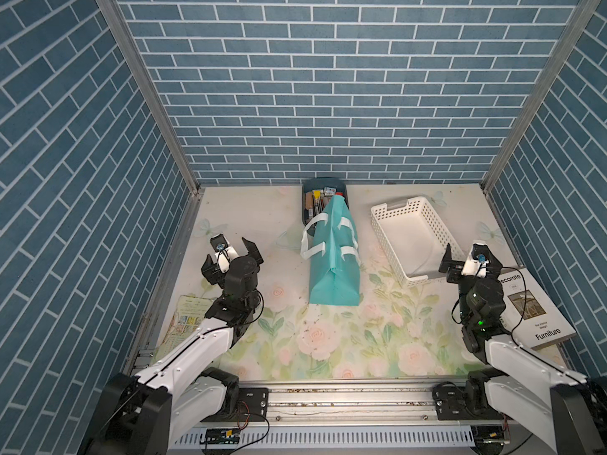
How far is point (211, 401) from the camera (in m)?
0.600
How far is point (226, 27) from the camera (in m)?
0.827
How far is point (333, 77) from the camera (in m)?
0.930
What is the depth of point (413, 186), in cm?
128.1
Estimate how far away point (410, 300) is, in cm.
93.4
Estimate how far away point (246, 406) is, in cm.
74.3
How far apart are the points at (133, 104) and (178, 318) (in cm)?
63.2
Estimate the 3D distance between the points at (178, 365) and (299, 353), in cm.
41.0
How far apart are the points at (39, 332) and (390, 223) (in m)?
0.957
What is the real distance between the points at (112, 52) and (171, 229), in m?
0.569
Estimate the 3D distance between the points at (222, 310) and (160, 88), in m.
0.733
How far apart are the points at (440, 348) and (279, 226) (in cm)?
63.3
